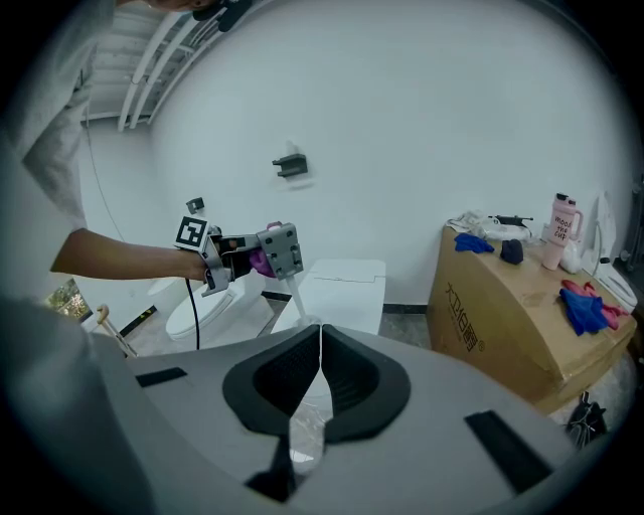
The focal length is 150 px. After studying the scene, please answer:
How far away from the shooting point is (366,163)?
26.92 inches

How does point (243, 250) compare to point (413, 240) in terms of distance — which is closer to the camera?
point (243, 250)

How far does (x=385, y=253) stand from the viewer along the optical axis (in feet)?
2.849

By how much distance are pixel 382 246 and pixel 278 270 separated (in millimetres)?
723

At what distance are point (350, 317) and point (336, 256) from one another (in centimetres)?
52.1

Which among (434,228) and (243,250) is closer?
(243,250)

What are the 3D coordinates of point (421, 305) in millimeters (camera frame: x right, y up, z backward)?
(694, -341, -935)

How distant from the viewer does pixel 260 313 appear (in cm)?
107.6

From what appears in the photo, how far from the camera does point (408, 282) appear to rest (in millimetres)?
898

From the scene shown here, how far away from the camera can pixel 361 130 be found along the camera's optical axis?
0.613 metres

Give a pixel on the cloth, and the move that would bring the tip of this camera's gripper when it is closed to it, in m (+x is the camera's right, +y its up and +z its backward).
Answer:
(261,263), offset (-0.126, 0.039, -0.211)

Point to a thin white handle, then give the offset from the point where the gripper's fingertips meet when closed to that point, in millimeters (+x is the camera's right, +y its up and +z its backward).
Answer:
(297, 300), offset (-50, -47, -233)

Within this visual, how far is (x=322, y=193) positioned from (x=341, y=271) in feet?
1.476

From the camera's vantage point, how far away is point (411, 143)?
0.567 meters

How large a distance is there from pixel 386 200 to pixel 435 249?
0.399 meters

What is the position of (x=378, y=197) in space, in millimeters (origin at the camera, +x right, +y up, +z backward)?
(297, 311, -743)

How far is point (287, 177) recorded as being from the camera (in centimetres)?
85.2

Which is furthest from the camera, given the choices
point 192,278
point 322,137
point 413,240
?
point 413,240

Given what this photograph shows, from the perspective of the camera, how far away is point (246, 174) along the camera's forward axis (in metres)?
0.926
